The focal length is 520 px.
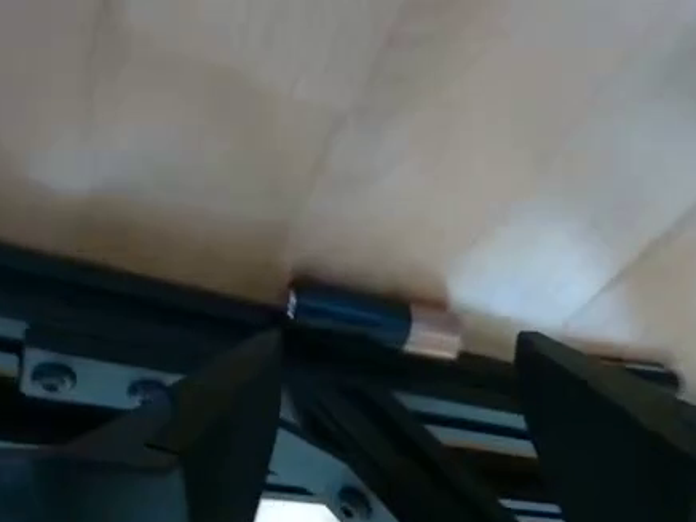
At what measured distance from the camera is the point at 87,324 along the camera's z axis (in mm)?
113

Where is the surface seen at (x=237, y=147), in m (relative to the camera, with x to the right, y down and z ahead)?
(-0.023, -0.023, 0.106)

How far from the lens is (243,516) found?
8.2 centimetres

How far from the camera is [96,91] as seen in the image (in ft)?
0.311

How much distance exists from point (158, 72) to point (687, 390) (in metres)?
0.210

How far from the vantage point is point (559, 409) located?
0.279 feet

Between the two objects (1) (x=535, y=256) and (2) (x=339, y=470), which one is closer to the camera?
(2) (x=339, y=470)

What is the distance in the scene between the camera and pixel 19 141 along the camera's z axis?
0.099 meters

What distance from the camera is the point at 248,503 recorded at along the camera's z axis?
8.4 cm

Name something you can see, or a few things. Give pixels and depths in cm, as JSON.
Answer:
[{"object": "dark frame rail", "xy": [13, 315], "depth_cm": 10.6}, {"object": "single battery", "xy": [372, 318], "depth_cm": 13.0}]

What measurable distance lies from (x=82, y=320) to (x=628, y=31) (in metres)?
0.127

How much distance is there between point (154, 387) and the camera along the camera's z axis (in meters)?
0.114

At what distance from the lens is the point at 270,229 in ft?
0.398

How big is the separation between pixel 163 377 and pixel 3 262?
0.042 meters

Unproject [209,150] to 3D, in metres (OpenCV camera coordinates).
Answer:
(-0.028, -0.023, 0.106)

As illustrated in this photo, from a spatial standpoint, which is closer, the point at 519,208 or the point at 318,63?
the point at 318,63

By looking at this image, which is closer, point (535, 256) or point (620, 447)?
point (620, 447)

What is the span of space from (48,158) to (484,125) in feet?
0.294
